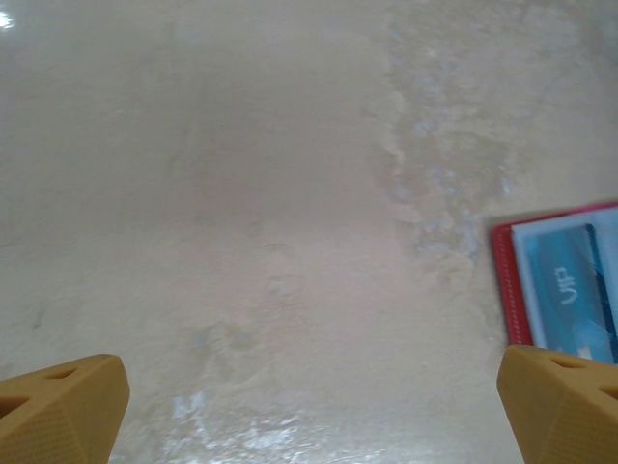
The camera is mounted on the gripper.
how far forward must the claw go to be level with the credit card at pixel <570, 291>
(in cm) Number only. 11.4
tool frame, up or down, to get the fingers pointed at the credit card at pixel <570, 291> down
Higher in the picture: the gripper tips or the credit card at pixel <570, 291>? the credit card at pixel <570, 291>
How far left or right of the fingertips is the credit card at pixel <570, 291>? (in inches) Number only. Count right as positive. 6.1
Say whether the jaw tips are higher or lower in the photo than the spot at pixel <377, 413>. higher
